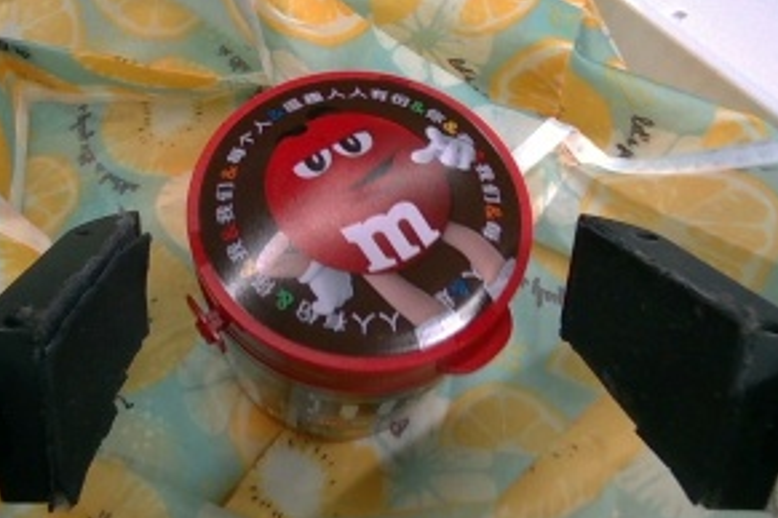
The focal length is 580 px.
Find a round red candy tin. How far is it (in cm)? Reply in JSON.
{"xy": [362, 222], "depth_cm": 10.4}
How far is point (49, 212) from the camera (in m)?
0.188
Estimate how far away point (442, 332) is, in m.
0.096
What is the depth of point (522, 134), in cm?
16.2
